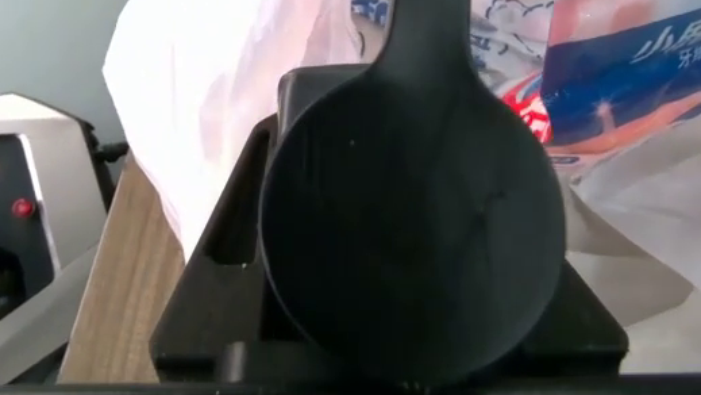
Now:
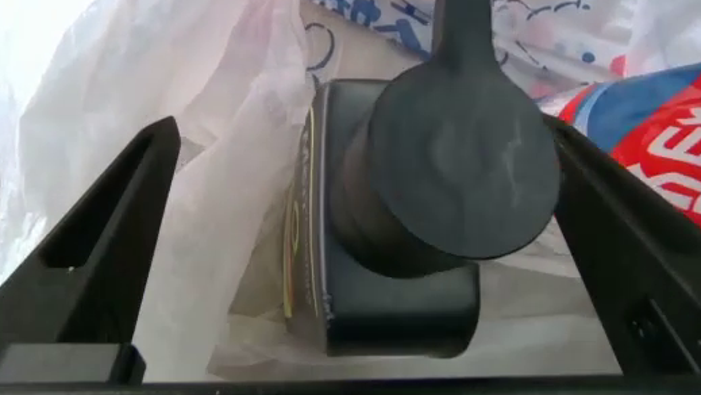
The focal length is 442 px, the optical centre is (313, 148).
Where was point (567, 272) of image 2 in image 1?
hidden
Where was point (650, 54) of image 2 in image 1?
hidden
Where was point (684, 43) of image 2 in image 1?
hidden
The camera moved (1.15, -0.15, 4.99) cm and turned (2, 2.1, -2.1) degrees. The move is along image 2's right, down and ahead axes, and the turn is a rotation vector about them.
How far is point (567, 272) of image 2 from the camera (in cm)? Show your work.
Same point in image 1: hidden, so can't triangulate
Depth by eye ≈ 17.3 cm
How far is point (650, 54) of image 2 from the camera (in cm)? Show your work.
Same point in image 1: hidden, so can't triangulate
Depth by eye ≈ 18.1 cm
